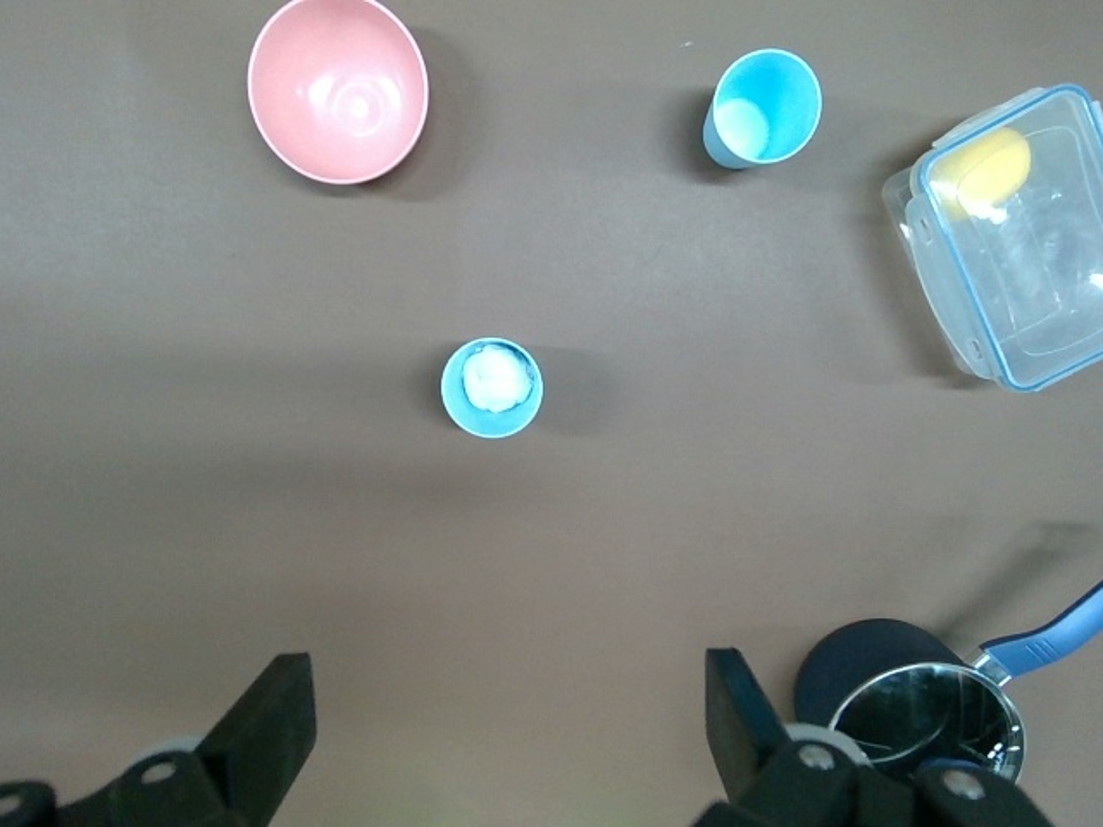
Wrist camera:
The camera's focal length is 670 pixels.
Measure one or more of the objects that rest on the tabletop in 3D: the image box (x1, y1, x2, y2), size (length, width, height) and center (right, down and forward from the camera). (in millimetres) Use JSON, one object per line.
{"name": "small blue cup", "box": [703, 48, 822, 169], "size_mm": [84, 75, 59], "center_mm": [159, -228, 515]}
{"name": "small blue cup", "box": [441, 338, 543, 439], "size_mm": [78, 77, 57], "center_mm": [-47, -24, 555]}
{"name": "tall blue cup", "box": [441, 338, 543, 439], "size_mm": [79, 79, 46], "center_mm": [-49, -23, 561]}

